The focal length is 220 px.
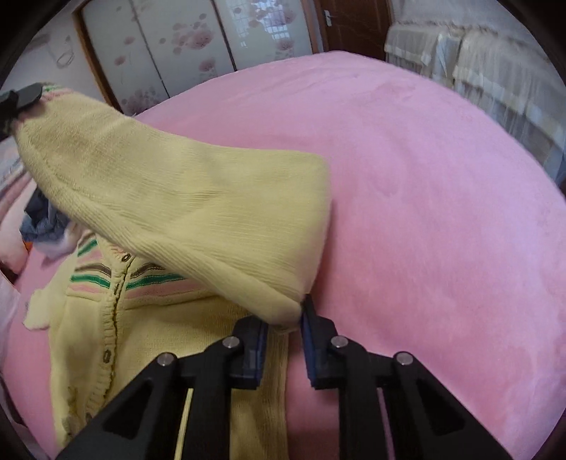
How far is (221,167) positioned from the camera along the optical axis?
0.470 feet

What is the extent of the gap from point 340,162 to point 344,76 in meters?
0.409

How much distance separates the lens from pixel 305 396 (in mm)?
94

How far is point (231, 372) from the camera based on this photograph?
0.219ft

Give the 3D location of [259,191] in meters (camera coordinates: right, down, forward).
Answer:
(-0.015, -0.033, 0.131)

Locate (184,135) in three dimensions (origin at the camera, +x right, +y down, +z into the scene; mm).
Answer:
(-203, -218, 366)

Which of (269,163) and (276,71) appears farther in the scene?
(276,71)

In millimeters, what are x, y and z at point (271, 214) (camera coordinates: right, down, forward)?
(-7, -16, 119)

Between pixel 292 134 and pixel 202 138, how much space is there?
0.171 m

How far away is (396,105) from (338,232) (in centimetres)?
27.2

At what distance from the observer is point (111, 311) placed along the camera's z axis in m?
0.141

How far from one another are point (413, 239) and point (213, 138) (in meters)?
0.313

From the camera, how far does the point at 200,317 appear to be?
0.414ft

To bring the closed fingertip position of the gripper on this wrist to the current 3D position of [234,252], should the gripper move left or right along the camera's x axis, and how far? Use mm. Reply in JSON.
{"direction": "left", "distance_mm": 24}

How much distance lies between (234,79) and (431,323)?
1008 mm

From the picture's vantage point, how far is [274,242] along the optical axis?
0.354 feet

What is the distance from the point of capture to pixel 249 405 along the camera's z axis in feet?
0.300

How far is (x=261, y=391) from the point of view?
9.6 cm

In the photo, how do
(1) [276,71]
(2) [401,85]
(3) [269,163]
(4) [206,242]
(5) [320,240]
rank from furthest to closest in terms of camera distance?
(1) [276,71] → (2) [401,85] → (3) [269,163] → (5) [320,240] → (4) [206,242]

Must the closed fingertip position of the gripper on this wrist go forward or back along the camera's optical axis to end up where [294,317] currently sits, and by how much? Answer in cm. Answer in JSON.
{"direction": "back", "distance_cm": 3.0}

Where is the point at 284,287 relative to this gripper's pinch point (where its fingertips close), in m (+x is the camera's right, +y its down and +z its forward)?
(-0.001, -0.016, -0.030)

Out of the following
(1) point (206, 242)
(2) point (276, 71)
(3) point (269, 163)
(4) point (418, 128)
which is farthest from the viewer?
(2) point (276, 71)

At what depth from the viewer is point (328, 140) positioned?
0.729 ft

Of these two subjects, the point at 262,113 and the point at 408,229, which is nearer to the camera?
the point at 408,229

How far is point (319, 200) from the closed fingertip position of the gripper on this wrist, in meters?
0.067

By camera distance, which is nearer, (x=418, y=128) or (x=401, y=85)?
(x=418, y=128)

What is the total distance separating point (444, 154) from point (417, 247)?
13.2 cm
